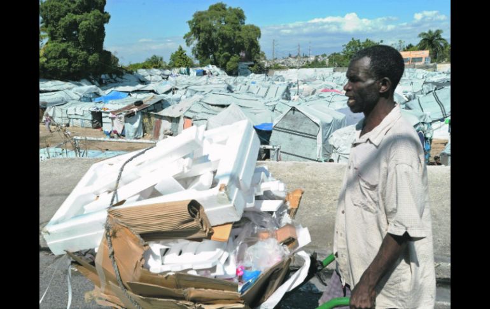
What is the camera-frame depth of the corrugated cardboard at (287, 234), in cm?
229.9
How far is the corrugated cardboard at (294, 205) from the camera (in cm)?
279.7
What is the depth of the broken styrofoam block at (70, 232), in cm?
201.2
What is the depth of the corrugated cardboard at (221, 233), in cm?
194.3
